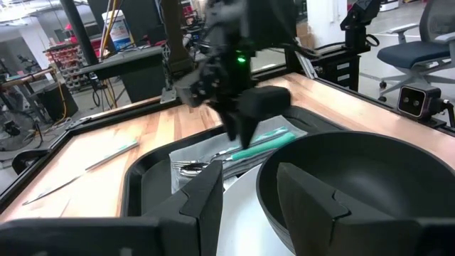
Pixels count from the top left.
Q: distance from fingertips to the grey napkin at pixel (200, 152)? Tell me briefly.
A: 12.2 in from the fingertips.
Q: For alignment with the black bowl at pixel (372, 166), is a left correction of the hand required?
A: No
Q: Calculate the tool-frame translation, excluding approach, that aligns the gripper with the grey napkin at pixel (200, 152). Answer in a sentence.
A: You'd move 2.5 in left and 4.9 in down.
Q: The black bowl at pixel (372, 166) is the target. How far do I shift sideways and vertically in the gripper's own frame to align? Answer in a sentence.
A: It's 5.4 in right and 2.4 in down.
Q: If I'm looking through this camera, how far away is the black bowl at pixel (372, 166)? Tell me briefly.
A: Close to 9.3 in.
